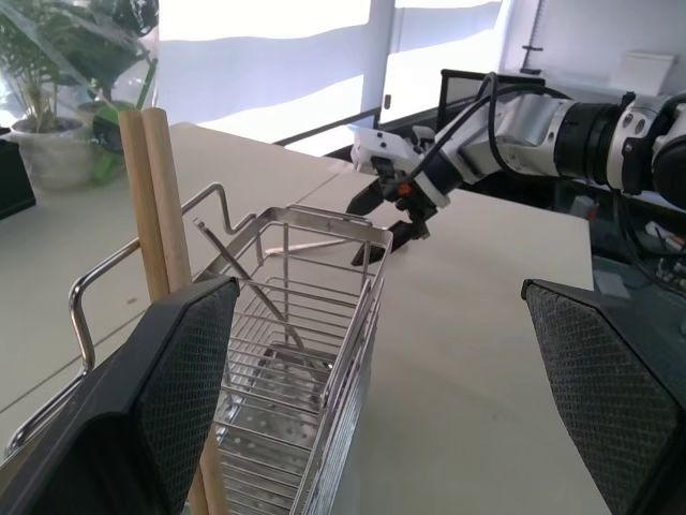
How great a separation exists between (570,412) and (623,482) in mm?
16

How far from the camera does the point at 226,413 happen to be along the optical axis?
0.925 ft

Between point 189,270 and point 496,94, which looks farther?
point 496,94

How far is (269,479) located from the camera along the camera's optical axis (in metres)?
0.251

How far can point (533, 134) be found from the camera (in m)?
0.332

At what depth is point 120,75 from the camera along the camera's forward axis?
1.818ft

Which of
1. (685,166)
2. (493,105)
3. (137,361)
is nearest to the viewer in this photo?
(137,361)

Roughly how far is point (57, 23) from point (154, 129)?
1.514ft

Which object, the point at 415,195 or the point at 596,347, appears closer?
the point at 596,347

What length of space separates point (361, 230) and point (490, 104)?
185 mm

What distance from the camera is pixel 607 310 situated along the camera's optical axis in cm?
7.2

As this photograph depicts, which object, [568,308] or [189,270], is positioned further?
[189,270]

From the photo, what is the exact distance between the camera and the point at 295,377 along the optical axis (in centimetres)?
30.5

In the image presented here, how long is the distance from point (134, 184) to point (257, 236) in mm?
116

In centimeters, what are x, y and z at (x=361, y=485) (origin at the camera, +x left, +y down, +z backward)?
(-1.3, 13.9, -26.1)

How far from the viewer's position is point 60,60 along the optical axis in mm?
499

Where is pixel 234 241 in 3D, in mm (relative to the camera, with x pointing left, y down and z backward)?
(54, -9, -219)

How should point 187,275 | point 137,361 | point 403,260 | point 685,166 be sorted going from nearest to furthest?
point 137,361
point 187,275
point 685,166
point 403,260

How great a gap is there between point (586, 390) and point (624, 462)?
0.013m

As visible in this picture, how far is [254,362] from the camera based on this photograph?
1.050ft

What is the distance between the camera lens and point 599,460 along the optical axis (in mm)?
72

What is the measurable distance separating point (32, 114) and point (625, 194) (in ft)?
2.139

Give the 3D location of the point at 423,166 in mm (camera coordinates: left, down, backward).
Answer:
(-76, -85, -387)
